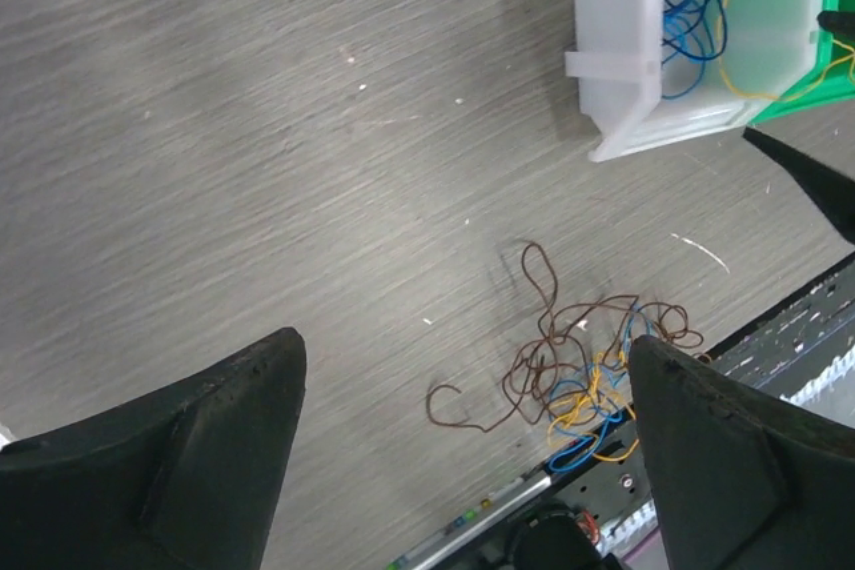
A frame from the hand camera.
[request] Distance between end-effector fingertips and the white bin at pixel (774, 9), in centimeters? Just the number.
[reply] 29.6
